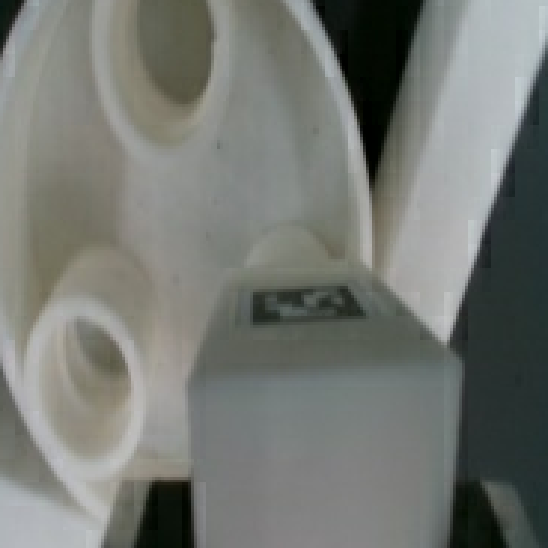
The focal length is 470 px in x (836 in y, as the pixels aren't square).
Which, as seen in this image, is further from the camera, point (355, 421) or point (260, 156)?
point (260, 156)

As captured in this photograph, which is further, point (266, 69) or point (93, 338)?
point (93, 338)

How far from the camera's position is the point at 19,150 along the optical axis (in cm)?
12.6

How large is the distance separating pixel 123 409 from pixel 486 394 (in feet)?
0.41

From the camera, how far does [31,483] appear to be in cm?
14.9

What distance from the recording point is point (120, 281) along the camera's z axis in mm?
132

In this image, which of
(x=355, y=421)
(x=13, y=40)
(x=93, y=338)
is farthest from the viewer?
(x=93, y=338)

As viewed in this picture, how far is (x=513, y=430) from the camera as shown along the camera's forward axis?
0.17 meters

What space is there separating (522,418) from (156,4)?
14.7 centimetres

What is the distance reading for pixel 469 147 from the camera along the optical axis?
114 mm

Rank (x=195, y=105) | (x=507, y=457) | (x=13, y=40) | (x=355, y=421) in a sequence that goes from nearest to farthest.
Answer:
(x=355, y=421) < (x=13, y=40) < (x=195, y=105) < (x=507, y=457)

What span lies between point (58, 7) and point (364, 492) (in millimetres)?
96

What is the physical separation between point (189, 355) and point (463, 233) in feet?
0.27

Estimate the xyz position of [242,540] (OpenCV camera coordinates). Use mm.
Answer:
(-5, 22, 69)

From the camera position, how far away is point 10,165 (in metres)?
0.12

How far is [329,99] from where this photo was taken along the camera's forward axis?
0.412 feet

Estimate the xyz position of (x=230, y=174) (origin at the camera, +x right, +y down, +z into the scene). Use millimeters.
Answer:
(-13, -16, 137)

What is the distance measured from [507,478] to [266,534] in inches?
5.51

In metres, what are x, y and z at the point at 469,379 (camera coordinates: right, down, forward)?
(0.069, 0.021, 0.166)

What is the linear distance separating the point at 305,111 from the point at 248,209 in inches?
0.93

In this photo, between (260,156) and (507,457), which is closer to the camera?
(260,156)

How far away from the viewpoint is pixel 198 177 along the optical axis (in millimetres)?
137

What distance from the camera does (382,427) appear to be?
6.7 centimetres
